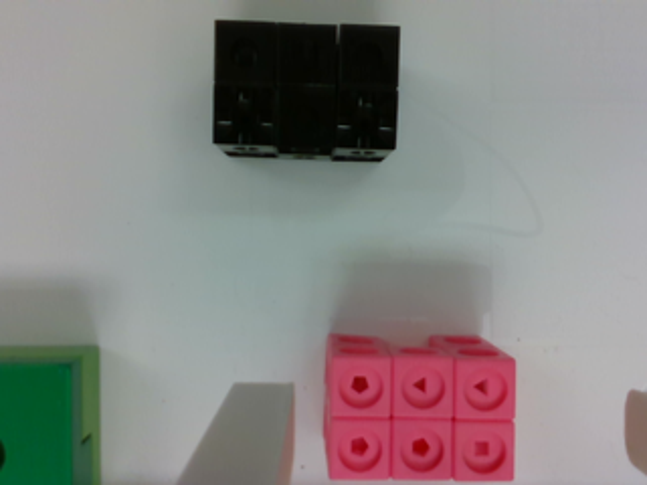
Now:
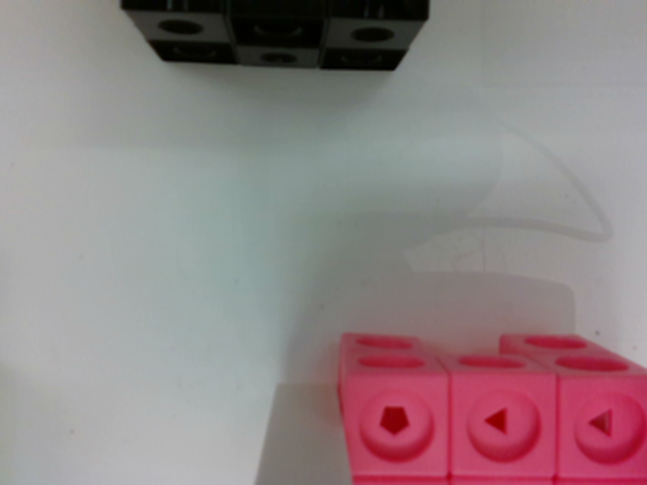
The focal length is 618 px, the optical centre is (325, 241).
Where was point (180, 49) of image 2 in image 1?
[242, 153]
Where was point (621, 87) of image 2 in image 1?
[532, 175]
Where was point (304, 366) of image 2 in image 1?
[317, 357]
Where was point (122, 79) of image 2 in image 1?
[202, 168]
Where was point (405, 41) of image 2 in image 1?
[383, 155]
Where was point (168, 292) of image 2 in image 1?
[229, 306]
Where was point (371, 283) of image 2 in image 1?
[362, 303]
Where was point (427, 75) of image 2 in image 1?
[402, 166]
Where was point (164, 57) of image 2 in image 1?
[231, 155]
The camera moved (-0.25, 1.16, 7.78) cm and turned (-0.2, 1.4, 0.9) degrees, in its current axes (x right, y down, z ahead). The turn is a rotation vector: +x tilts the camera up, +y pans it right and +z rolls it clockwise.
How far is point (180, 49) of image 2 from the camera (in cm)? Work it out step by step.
Match in image 1: (242, 153)
Lens distortion: small
Corrected for the turn = (242, 153) rotated by (0.2, -1.4, -0.9) degrees = (225, 152)
Disparity in y = 152 − 49 = 103 px
Pixels from centre = 152 − 241 = -89 px
Depth = (focal length × move down − pixels from centre × move ahead) / disparity = (618 × 1.16 − (-89) × 7.78) / 103 = (716.88 − (-692.42)) / 103 = 1409.3 / 103 = 13.7 cm
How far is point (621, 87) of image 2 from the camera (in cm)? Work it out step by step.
Match in image 1: (532, 175)
Lens distortion: small
Corrected for the turn = (532, 175) rotated by (0.2, -1.4, -0.9) degrees = (514, 170)
Disparity in x = 514 − 621 = -107 px
Pixels from centre = 514 − 325 = 189 px
Depth = (focal length × move right − pixels from centre × move ahead) / disparity = (618 × (-0.25) − 189 × 7.78) / (-107) = (-154.5 − 1470.42) / (-107) = -1624.92 / (-107) = 15.2 cm
